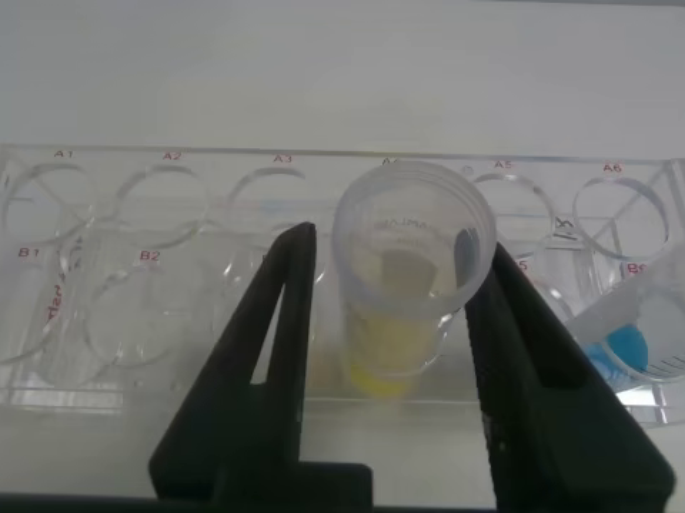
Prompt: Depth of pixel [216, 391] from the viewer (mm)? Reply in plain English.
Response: Pixel [216, 391] lies at roughly 77 millimetres from the camera.

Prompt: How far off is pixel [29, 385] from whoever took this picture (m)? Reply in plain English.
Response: The distance between the lens and pixel [29, 385] is 0.195 metres.

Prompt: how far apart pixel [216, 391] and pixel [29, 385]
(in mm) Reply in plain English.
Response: In the real scene, pixel [216, 391] and pixel [29, 385] are separated by 166 millimetres, point to point.

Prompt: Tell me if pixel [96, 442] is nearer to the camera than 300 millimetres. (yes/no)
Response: Yes

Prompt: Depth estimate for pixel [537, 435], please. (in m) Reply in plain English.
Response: Pixel [537, 435] is at a depth of 0.068 metres.

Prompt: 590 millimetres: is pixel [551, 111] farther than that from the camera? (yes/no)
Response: No

